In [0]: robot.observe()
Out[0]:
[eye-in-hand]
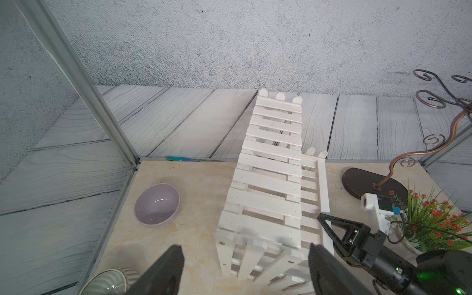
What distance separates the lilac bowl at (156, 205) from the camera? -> 18.7 inches
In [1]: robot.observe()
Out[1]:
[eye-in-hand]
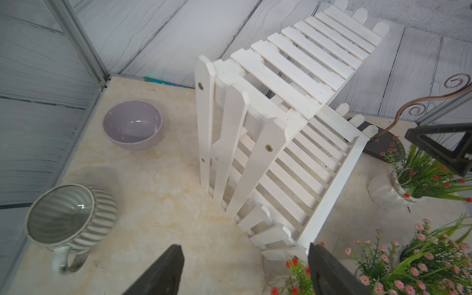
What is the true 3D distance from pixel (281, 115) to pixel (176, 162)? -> 12.6 inches
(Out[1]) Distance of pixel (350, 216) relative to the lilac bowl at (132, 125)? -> 22.9 inches
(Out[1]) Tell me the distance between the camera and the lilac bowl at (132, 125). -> 15.6 inches
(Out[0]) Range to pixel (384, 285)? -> 10.8 inches
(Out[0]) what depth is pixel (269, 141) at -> 11.1 inches
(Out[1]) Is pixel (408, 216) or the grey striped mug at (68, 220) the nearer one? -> the grey striped mug at (68, 220)
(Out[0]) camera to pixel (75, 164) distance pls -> 15.7 inches
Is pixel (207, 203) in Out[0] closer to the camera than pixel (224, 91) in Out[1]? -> no
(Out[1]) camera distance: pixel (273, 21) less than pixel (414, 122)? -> yes
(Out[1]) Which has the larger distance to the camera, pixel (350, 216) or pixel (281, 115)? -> pixel (350, 216)
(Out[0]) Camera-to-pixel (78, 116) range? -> 16.1 inches
